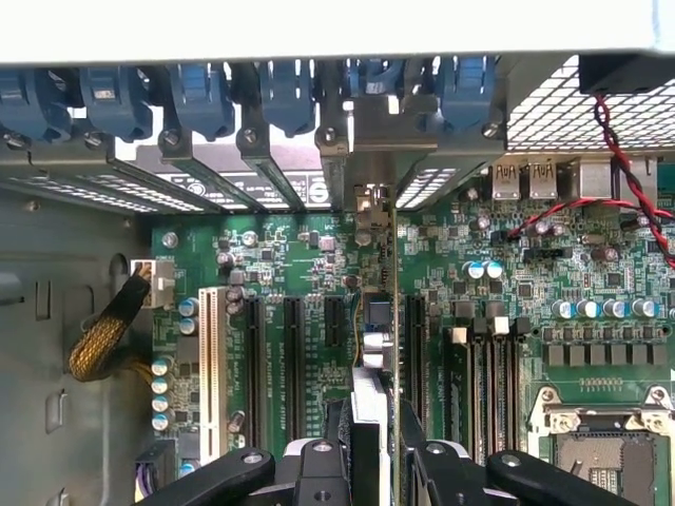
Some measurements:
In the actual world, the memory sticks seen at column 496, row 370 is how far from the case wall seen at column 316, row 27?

About 0.192 m

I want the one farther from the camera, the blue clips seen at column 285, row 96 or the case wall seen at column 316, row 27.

The blue clips

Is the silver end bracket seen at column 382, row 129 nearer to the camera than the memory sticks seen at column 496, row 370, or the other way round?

The silver end bracket

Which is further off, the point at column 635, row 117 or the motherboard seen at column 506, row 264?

The motherboard seen at column 506, row 264

